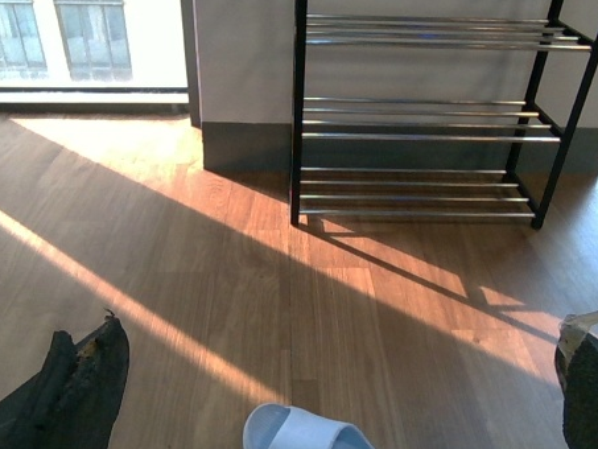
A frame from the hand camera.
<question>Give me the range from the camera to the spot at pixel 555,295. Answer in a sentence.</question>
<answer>The depth is 0.849m.</answer>
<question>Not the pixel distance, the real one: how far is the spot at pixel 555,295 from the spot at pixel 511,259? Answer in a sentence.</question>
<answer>It's about 0.101m.</answer>
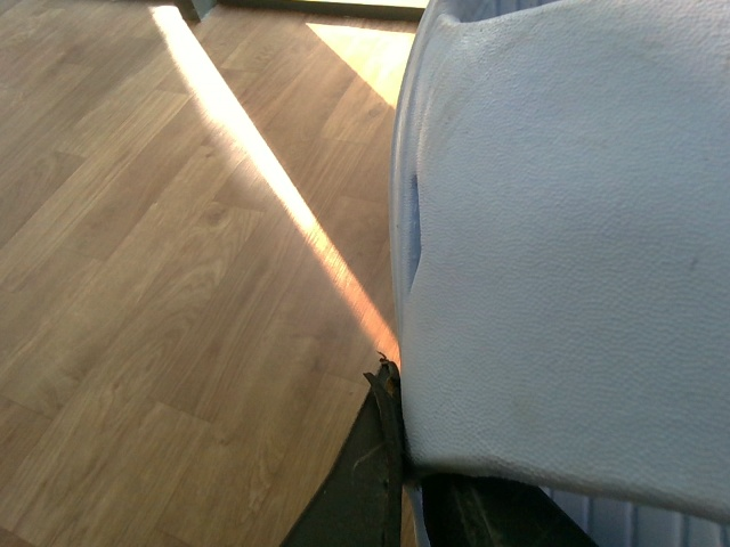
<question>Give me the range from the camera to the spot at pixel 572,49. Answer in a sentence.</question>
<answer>The depth is 0.077m.</answer>
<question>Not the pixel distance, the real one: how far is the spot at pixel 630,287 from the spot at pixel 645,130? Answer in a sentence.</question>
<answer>It's about 0.025m.</answer>
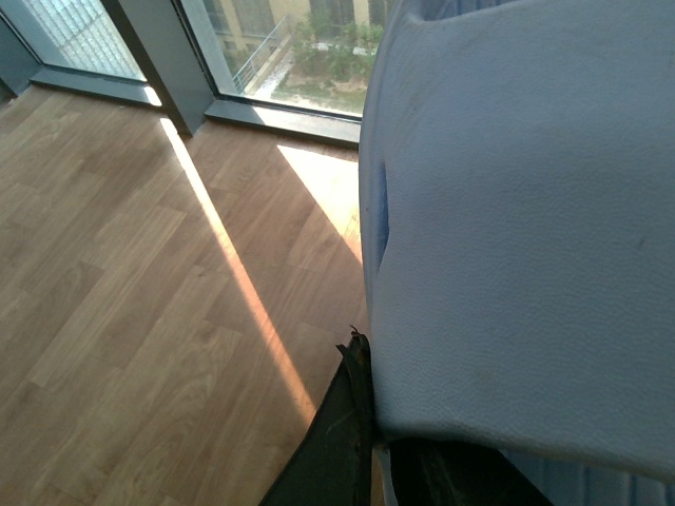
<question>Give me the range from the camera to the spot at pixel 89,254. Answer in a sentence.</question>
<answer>The depth is 1.002m.</answer>
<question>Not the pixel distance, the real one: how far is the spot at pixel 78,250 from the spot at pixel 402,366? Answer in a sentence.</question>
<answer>It's about 1.137m.</answer>
